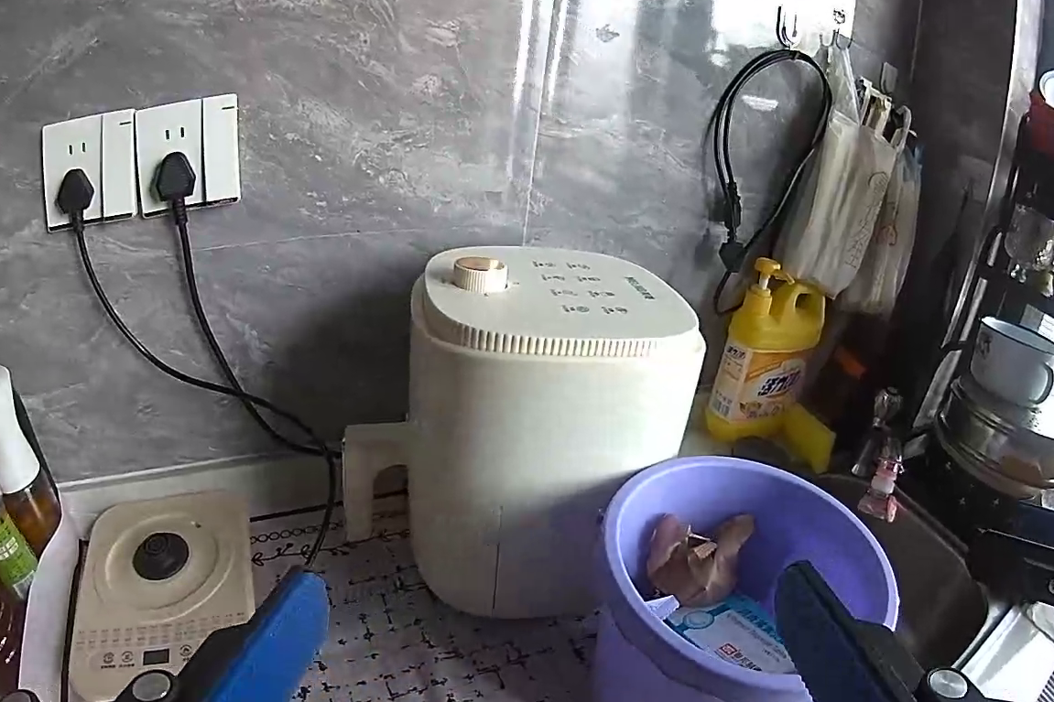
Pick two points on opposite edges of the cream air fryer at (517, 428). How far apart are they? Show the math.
Real size ≈ 31.1 cm
Edges: (438, 596), (600, 254)
Size in pixels = √((600 - 438)² + (596 - 254)²) = 378 px
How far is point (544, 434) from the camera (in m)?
0.34
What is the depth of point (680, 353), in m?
0.35
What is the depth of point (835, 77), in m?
0.53
